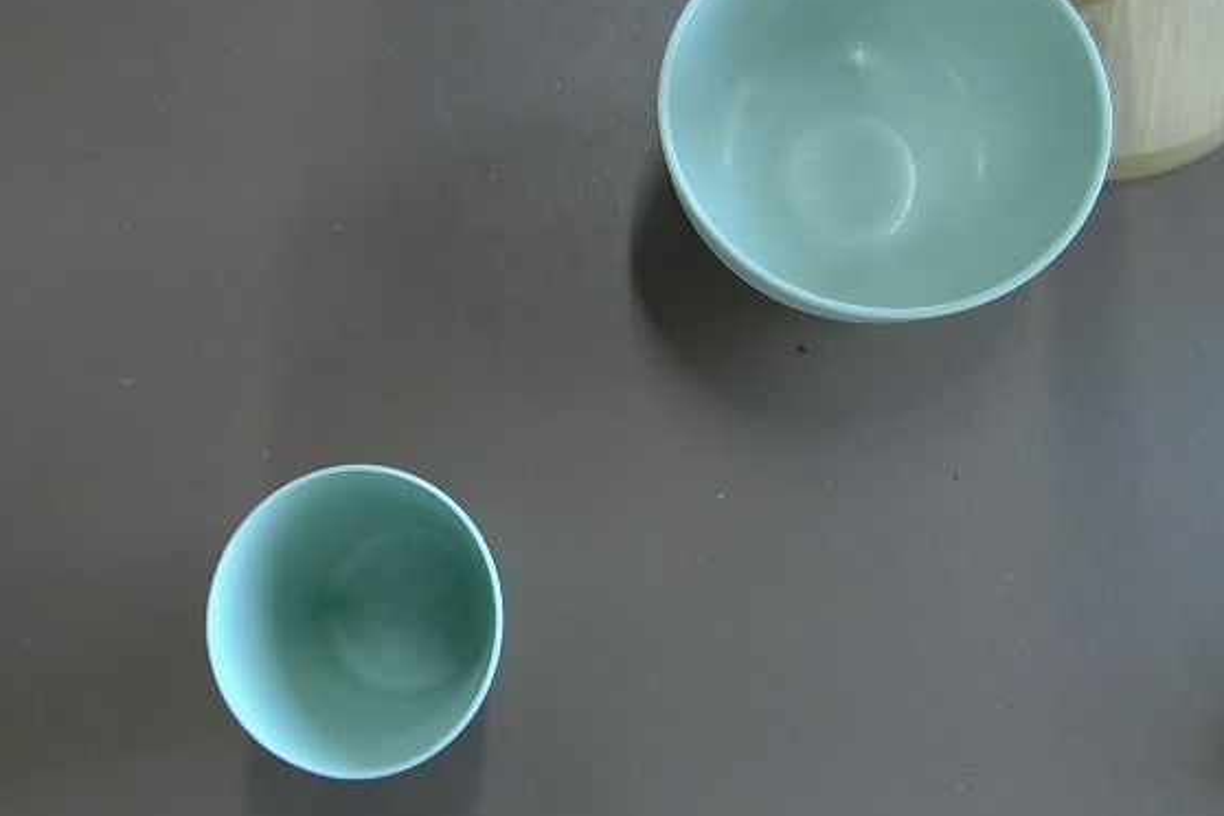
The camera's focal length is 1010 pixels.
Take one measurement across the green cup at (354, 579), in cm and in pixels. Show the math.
Real span ≈ 7.8 cm
Endpoints: (354, 466), (354, 779)
Span in the image = 779 - 466 = 313 px
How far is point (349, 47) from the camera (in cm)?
38.1
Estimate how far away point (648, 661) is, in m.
0.33
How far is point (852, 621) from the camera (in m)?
0.33
